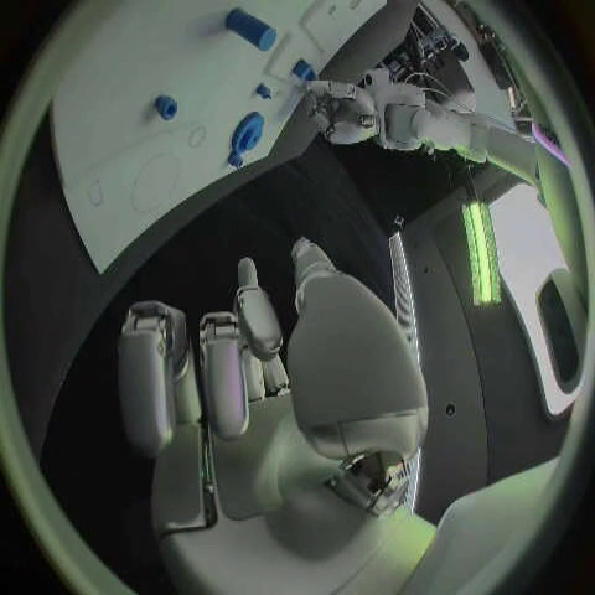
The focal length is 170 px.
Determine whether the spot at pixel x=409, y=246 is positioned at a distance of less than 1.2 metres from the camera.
No.

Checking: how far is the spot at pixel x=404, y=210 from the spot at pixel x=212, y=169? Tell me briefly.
roughly 3.73 metres

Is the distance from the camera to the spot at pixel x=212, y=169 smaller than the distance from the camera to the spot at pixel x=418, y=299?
Yes.

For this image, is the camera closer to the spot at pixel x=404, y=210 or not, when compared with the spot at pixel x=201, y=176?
No.

